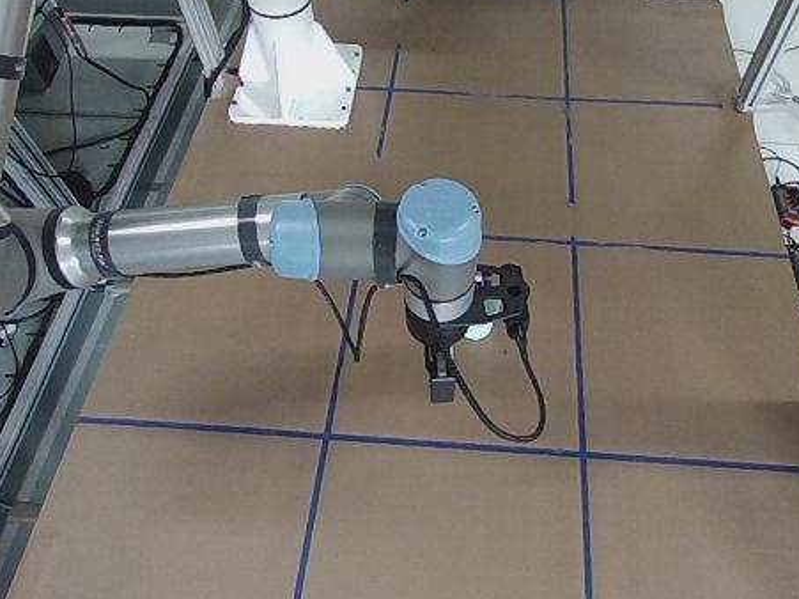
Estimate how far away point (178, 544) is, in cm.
93.2
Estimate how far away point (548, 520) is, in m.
0.95
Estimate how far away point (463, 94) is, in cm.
147.1
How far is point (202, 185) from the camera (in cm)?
131.8
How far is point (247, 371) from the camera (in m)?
1.09
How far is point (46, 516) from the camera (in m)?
0.95
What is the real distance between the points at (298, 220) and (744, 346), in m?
0.85
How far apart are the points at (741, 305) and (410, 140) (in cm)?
72.7
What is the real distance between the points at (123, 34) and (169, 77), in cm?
38.9
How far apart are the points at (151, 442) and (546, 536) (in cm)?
61.8
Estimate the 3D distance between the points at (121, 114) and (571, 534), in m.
2.27
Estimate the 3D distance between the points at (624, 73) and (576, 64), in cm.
11.2
